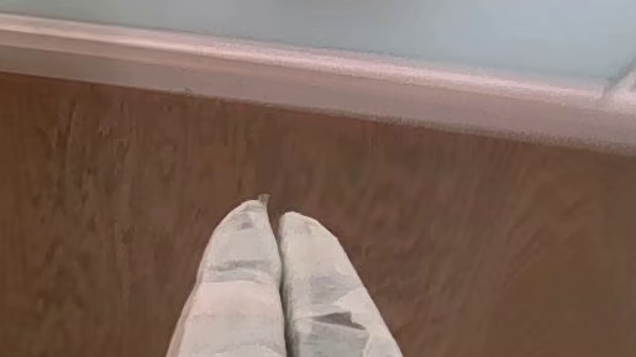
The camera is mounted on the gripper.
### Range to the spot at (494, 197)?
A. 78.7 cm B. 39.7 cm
A

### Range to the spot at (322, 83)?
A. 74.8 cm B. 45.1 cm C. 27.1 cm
A

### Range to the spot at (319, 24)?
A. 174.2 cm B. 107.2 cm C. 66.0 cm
C

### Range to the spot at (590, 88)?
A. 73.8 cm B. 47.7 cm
A

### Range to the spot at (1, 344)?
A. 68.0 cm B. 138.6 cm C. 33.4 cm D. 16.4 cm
A

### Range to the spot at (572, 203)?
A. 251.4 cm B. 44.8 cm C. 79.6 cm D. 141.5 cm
C

